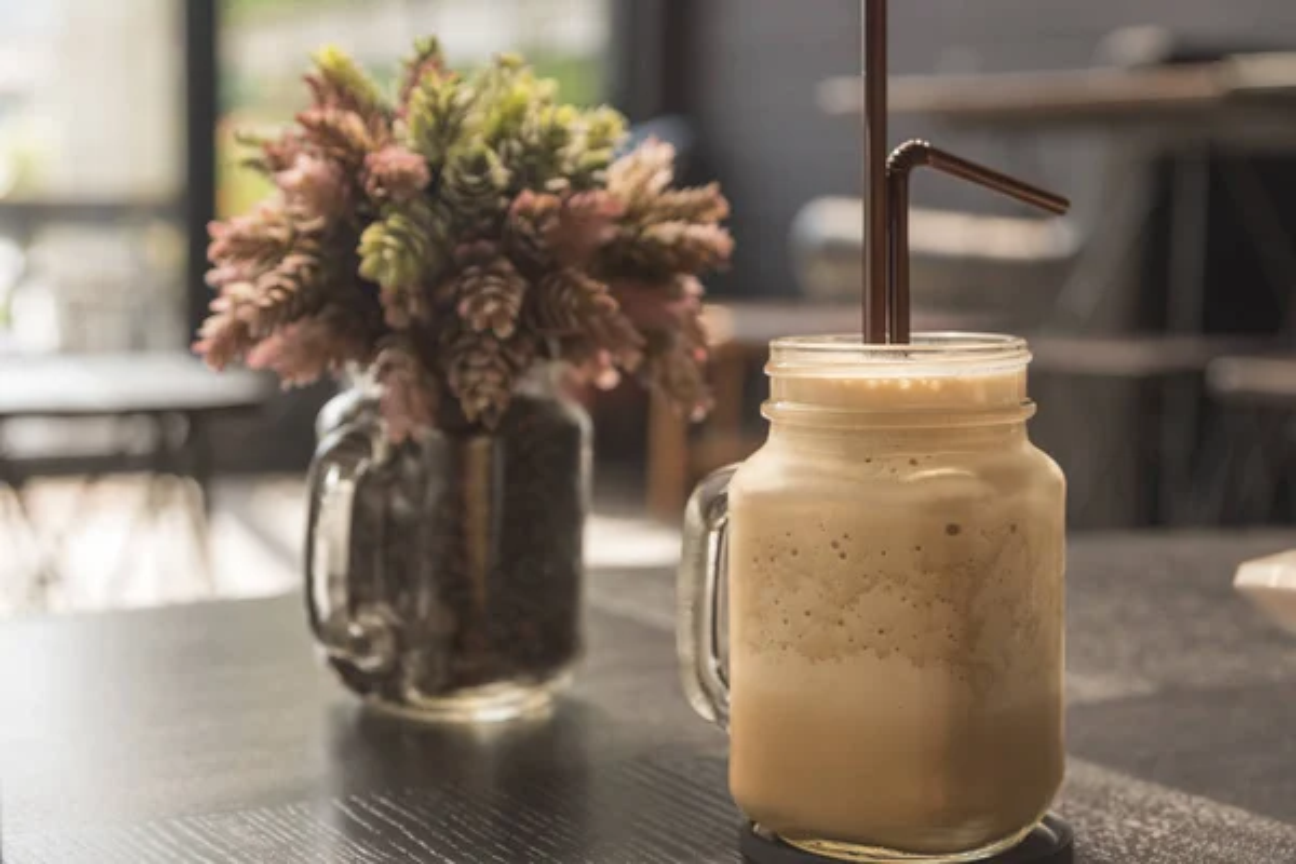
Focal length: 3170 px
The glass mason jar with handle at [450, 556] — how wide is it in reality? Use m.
~0.117 m
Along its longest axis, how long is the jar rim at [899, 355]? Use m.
~0.067 m
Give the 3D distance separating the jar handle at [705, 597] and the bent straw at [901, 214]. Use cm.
~12.7 cm
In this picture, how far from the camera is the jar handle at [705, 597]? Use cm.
~88.6 cm
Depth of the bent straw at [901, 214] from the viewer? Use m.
~0.831 m
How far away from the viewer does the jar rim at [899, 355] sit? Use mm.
~815 mm
